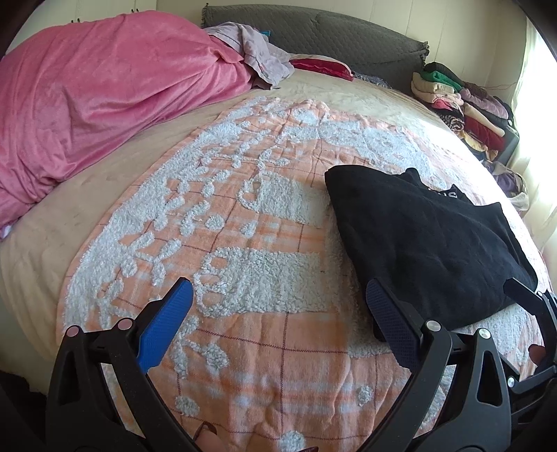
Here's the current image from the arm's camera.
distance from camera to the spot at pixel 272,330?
14.5 cm
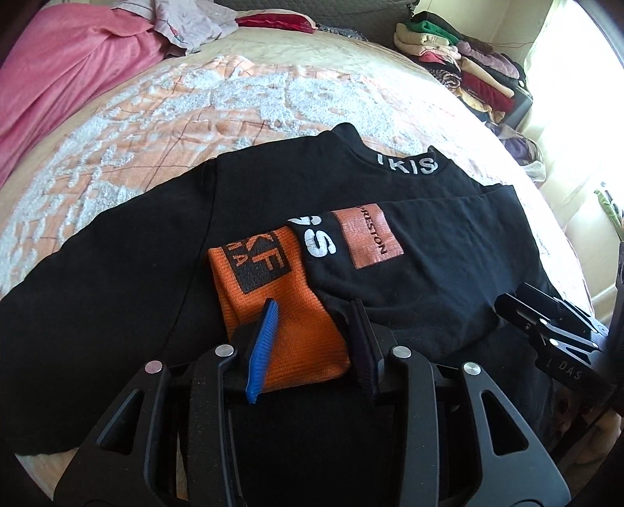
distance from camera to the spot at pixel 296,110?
27.0 cm
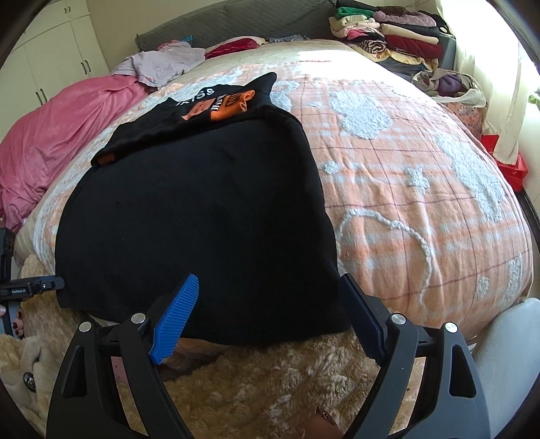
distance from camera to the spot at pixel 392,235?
14.2 cm
